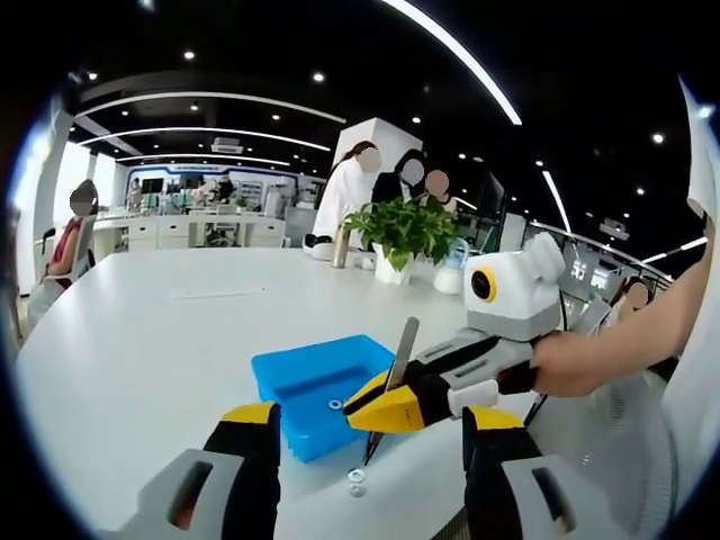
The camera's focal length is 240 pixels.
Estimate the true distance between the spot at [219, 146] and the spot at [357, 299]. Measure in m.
Straight line: 5.304m.
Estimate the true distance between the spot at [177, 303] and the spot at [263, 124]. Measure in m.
Straight line: 4.522m.
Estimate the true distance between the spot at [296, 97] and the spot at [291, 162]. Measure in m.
Straight line: 2.121m.
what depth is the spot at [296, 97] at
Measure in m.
I'd say 2.375m.
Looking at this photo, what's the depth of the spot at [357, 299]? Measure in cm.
62.1cm.
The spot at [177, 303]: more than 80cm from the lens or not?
no
